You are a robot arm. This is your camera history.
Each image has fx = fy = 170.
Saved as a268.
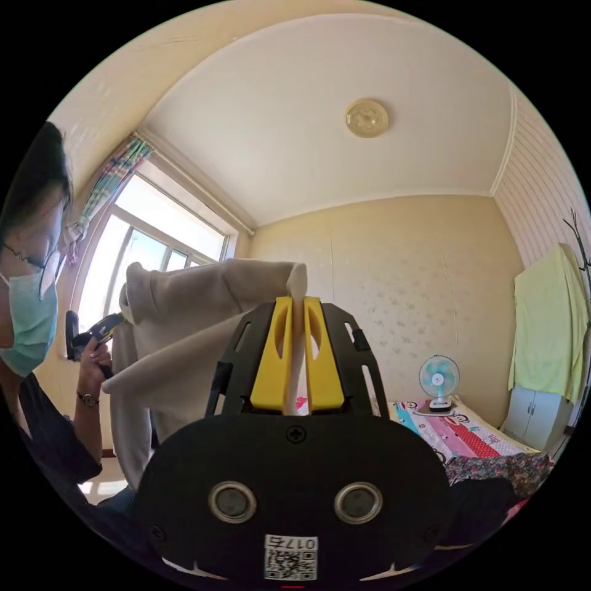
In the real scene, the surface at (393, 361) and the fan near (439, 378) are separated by fifty-two centimetres, point to point.
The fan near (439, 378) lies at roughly one hundred eight centimetres from the camera.
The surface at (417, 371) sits one hundred thirty-nine centimetres from the camera.
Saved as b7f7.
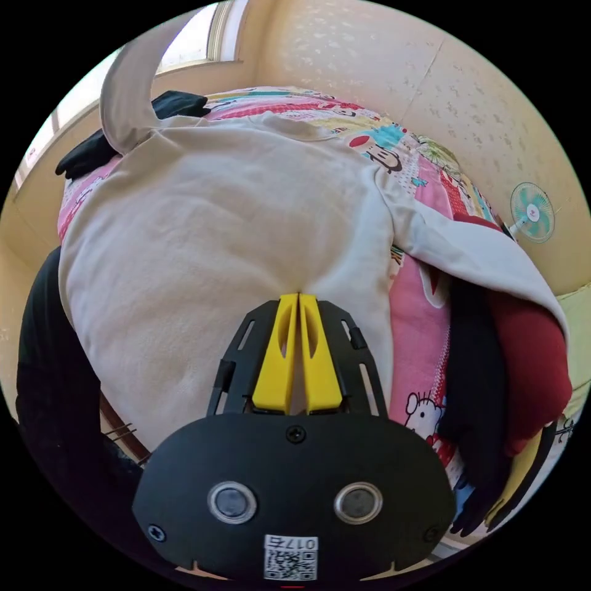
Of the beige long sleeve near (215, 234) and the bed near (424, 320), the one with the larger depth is the bed.
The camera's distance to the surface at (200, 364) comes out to ten centimetres.
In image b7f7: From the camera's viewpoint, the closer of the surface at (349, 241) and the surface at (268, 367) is the surface at (268, 367).
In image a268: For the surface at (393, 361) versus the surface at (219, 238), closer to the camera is the surface at (393, 361).
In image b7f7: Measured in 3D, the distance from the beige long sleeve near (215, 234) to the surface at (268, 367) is thirteen centimetres.
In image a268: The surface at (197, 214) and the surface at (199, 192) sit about thirty-nine centimetres from each other.
